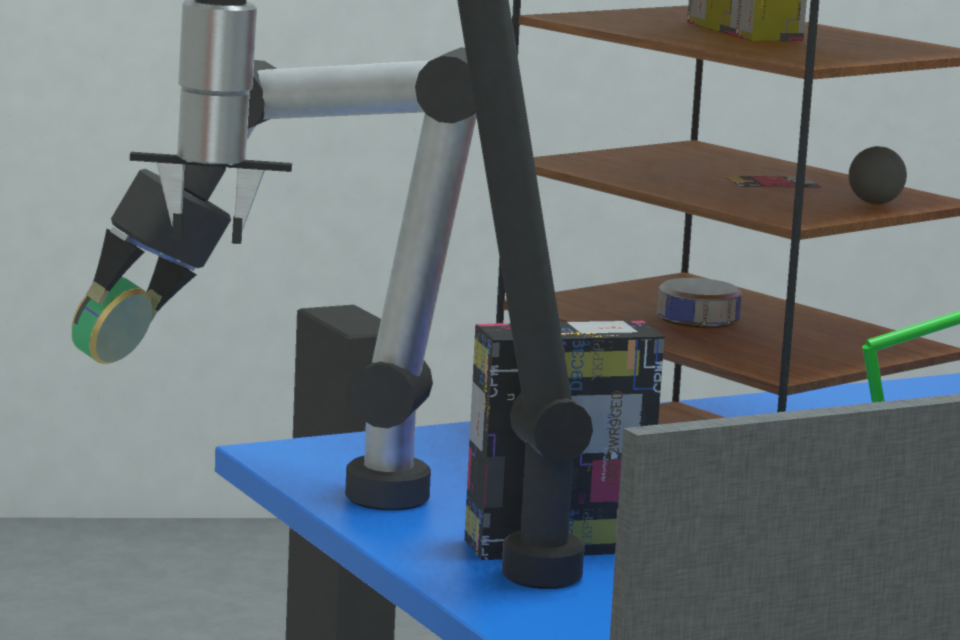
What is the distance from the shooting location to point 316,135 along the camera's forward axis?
520.3 centimetres

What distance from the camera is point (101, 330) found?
253.4 cm

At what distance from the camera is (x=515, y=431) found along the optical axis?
2.326m

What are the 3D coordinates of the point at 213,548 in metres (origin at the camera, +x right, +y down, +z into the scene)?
(-0.534, 0.458, 5.179)

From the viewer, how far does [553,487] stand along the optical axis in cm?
230.0

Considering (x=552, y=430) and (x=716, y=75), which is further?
(x=716, y=75)

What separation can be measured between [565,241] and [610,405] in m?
2.967

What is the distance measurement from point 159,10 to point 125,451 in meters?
0.910

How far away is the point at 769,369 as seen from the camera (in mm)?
2480

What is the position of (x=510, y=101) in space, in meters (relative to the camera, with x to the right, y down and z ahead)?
(0.026, -0.186, 2.197)

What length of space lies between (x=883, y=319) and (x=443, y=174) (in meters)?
3.172

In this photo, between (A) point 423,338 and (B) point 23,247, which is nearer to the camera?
(A) point 423,338

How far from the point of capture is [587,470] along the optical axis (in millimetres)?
2385

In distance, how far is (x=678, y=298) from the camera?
262.6 centimetres

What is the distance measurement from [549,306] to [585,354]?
0.370ft

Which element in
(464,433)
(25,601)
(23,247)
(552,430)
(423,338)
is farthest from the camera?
(23,247)

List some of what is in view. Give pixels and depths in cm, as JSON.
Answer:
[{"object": "card", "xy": [769, 181], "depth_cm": 261.8}]

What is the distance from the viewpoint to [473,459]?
2.395 m
